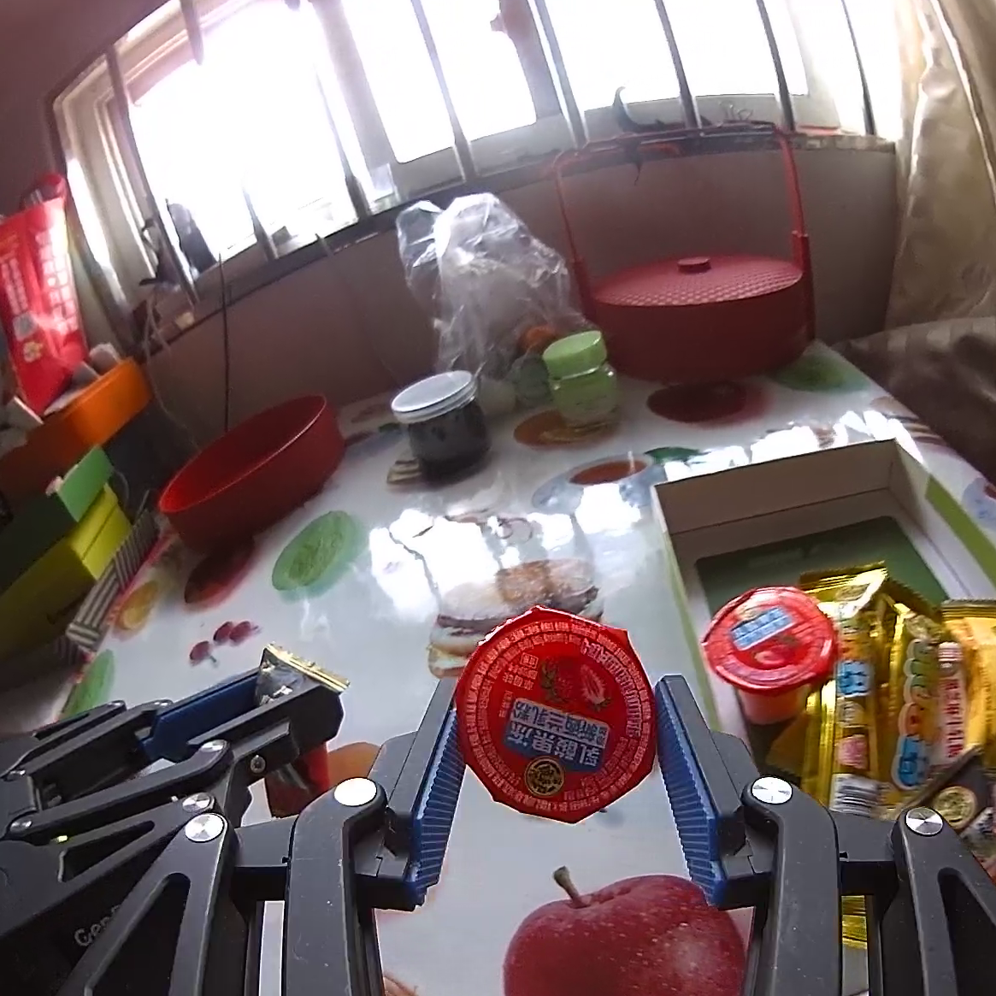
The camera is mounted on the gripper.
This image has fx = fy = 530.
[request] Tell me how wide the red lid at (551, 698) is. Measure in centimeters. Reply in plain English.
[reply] The real-world width of the red lid at (551, 698) is close to 4.2 cm.
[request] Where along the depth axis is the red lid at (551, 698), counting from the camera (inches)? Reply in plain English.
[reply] From where the picture was taken, the red lid at (551, 698) is about 4.1 in away.
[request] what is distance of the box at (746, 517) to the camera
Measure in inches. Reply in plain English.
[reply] The box at (746, 517) appears at a camera distance of 10.9 in.
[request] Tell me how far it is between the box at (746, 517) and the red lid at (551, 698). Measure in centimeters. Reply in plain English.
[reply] The 3D distance between the box at (746, 517) and the red lid at (551, 698) comes to 20.7 cm.
